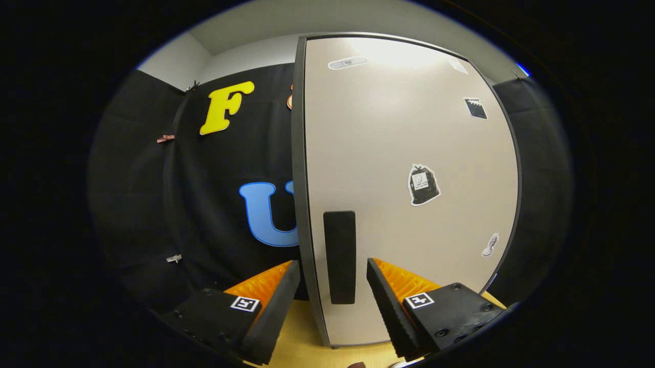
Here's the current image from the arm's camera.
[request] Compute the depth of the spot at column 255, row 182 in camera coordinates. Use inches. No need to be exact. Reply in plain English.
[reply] Maybe 26 in.
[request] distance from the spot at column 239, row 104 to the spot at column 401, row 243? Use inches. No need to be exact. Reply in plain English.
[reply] My estimate is 37 in.
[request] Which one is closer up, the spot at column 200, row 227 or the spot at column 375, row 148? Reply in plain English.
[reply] The spot at column 375, row 148 is nearer.
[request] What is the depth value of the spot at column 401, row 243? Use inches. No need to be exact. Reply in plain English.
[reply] Depth: 8 in.
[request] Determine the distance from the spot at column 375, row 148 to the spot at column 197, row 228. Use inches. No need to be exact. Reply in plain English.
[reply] Approximately 36 in.
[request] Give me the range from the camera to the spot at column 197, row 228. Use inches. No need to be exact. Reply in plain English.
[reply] Roughly 25 in from the viewpoint.
